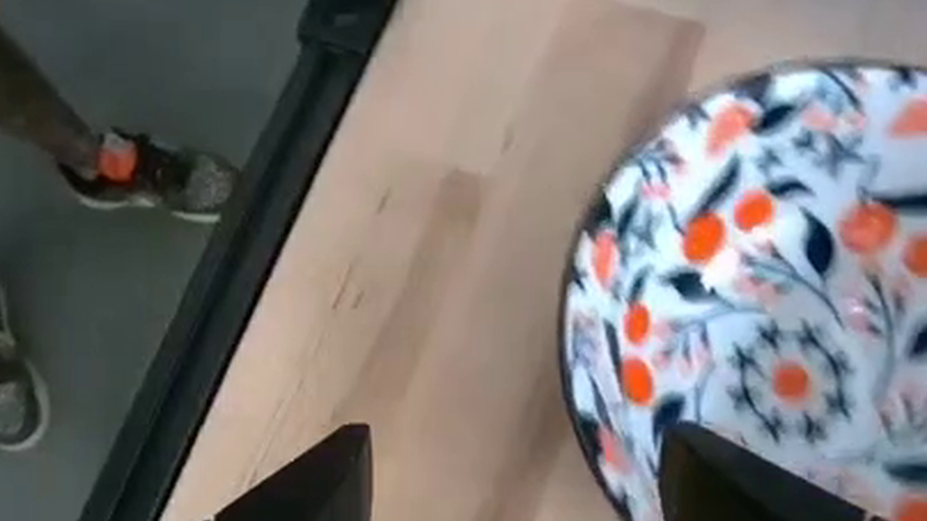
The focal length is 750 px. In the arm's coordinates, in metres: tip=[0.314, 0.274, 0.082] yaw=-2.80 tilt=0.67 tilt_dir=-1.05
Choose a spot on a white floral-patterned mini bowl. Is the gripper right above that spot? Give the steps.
White floral-patterned mini bowl: pixel (870, 278)
Going straight down, the gripper lands at: (543, 499)
Error right in the picture ≈ 0.080 m
Error up in the picture ≈ 0.048 m
Picture right, in the arm's axes = (cos(yaw), sin(yaw)) = (cos(-2.80), sin(-2.80)) = (-0.942, -0.335)
Picture up, in the arm's axes = (-sin(yaw), cos(yaw)) = (0.335, -0.942)
Move = error right · picture right + error up · picture up = 0.080 · (-0.942, -0.335) + 0.048 · (0.335, -0.942) = (-0.059, -0.072) m
Target = tip + move = (0.314, 0.274) + (-0.059, -0.072) = (0.255, 0.202) m
Distance to move = √((-0.059)² + (-0.072)²) = 0.093 m
Lined up (within 0.02 m)? 0.093 ≥ 0.02, so no
